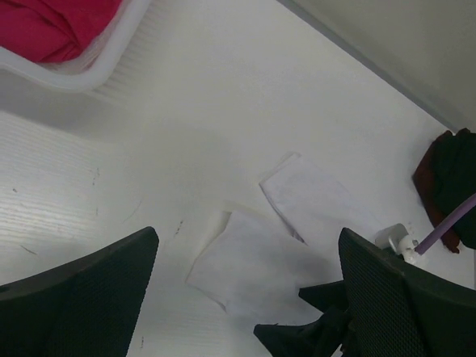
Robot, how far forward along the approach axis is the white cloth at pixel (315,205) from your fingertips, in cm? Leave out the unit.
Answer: 23.2
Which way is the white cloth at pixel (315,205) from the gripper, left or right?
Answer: right
